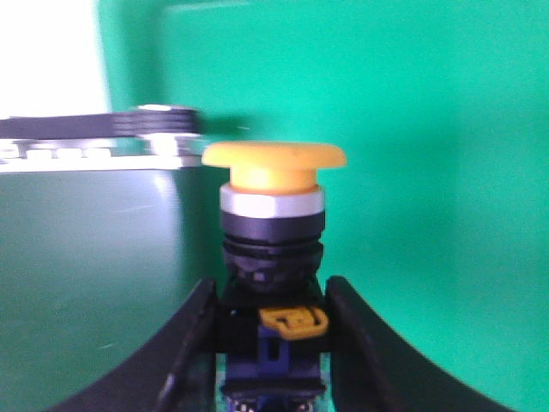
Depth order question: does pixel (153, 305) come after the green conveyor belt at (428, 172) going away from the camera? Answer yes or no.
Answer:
No
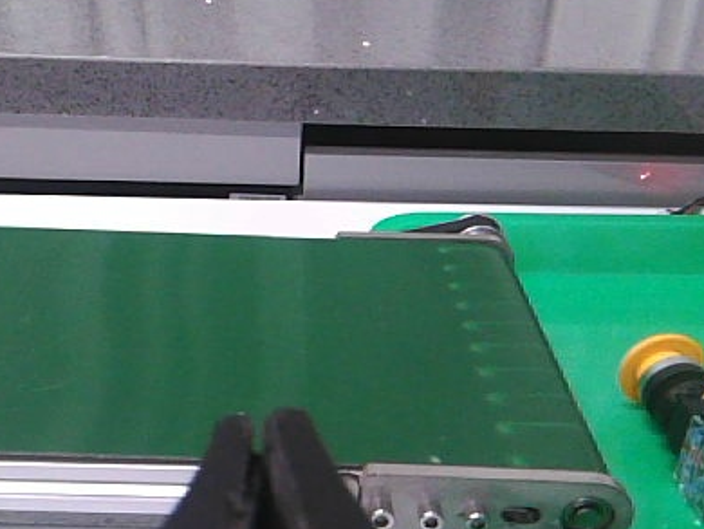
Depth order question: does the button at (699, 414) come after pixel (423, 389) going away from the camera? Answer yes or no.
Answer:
Yes
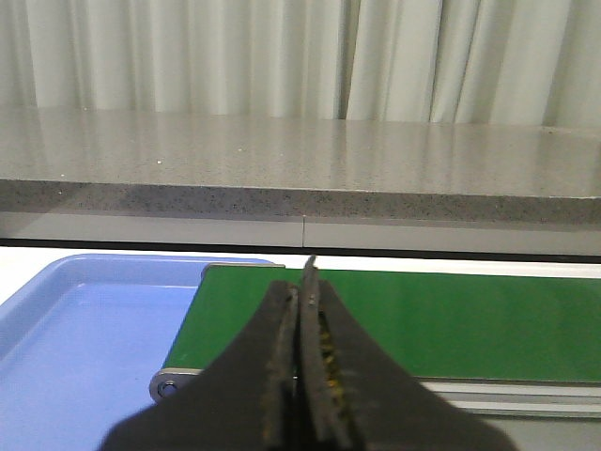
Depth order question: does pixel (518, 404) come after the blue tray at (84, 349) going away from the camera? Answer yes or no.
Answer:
No
